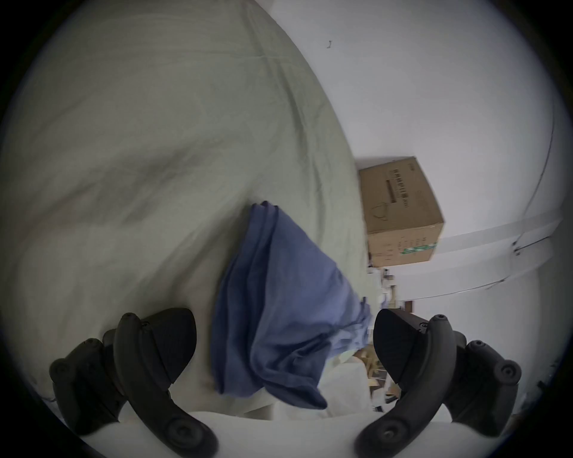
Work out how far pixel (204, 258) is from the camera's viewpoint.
95 millimeters.
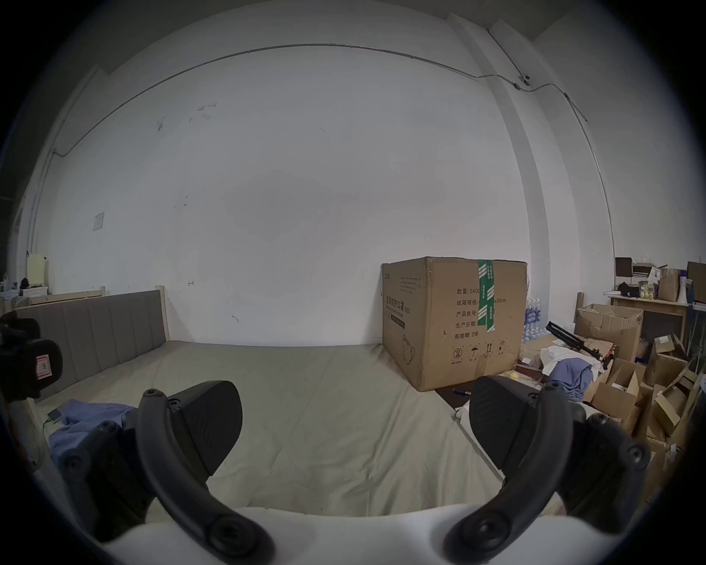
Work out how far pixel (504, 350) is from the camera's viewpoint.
722 millimeters.
